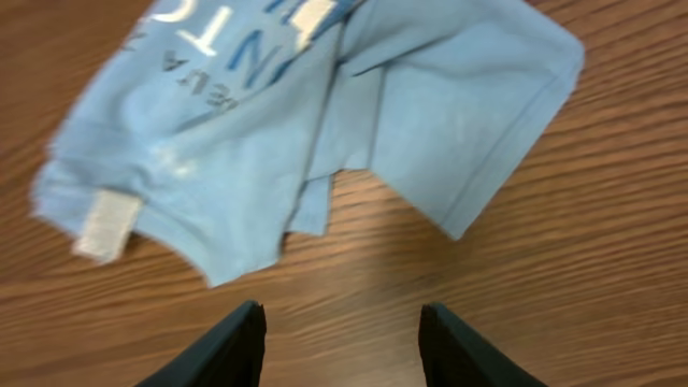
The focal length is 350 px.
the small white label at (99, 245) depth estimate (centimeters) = 25
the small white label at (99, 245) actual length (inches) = 2
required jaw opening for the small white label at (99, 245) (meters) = 0.03
